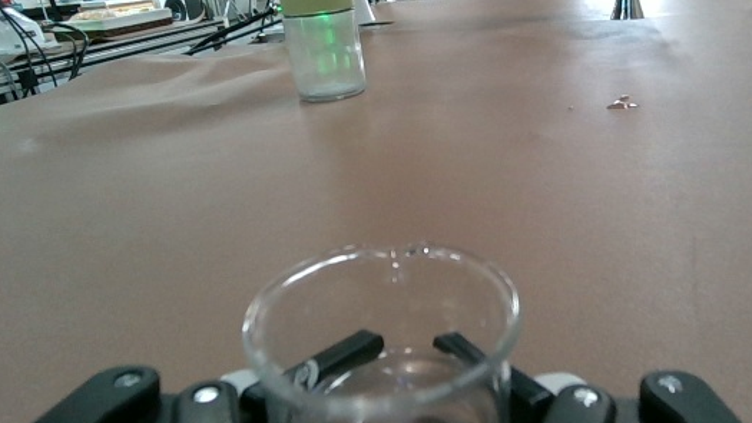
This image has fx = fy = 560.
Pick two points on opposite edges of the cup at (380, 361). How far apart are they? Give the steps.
Actual size ≈ 5.6 cm
Edge pixels: (251, 361), (506, 361)
Apparent size = 506 − 251 = 255 px
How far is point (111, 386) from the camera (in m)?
0.096
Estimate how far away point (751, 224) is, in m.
0.242
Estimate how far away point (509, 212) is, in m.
0.276
